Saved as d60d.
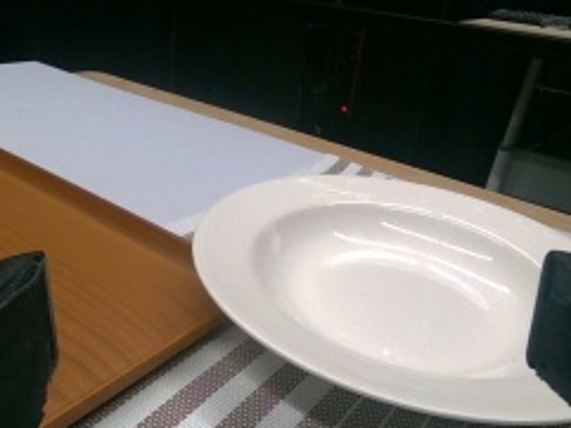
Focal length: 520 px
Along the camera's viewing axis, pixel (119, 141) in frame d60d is 466 millimetres out.
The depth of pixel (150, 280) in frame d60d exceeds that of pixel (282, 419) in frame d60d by 67 millimetres.
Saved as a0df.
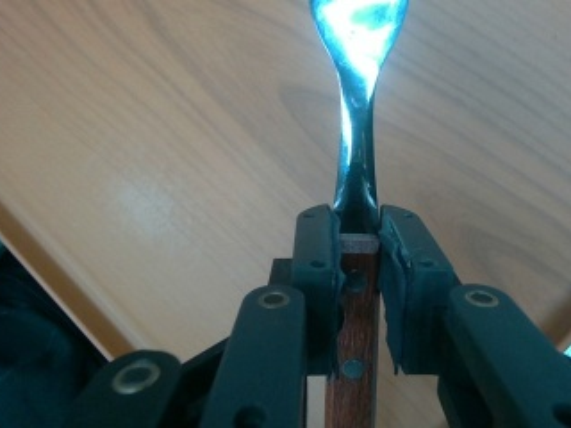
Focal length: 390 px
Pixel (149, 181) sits 199 millimetres from the camera.
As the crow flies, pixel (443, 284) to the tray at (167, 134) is 161 millimetres.
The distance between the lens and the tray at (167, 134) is 196 millimetres.
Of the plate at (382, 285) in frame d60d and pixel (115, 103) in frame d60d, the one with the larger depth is pixel (115, 103) in frame d60d.
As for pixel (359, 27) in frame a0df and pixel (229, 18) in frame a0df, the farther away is pixel (229, 18) in frame a0df.
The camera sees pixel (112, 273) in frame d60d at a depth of 267 millimetres.
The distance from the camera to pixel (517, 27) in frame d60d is 1291 millimetres.
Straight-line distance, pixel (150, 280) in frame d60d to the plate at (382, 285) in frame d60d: 127 millimetres.
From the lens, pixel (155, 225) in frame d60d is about 296 millimetres away.
